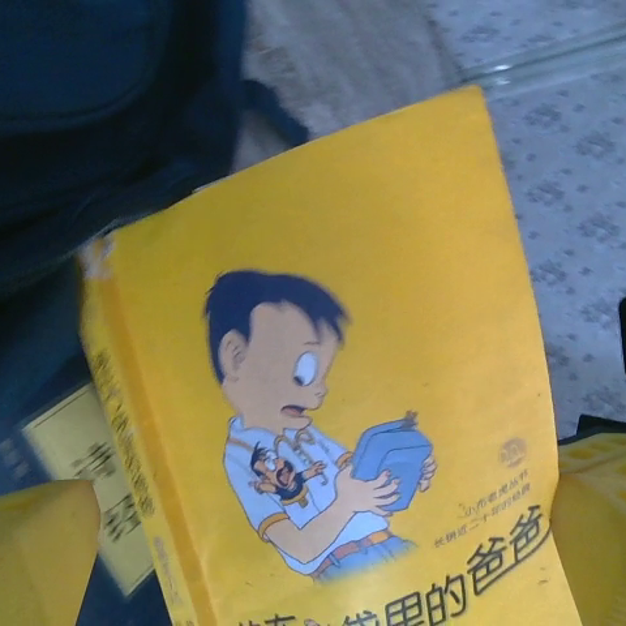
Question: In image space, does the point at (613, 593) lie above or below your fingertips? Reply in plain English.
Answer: The point at (613, 593) appears below the fingertips in the picture.

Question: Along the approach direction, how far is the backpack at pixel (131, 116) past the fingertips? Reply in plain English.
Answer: Depth-wise, along the approach, the backpack at pixel (131, 116) lies in front of the fingers by 11.8 centimetres.

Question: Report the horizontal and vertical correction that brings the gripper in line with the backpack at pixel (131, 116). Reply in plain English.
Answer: To face the backpack at pixel (131, 116) head-on, the hand should translate 6.4 centimetres to the left and 5.5 centimetres up.

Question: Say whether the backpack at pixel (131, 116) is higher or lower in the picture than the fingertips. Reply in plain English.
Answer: The backpack at pixel (131, 116) is higher in the picture.

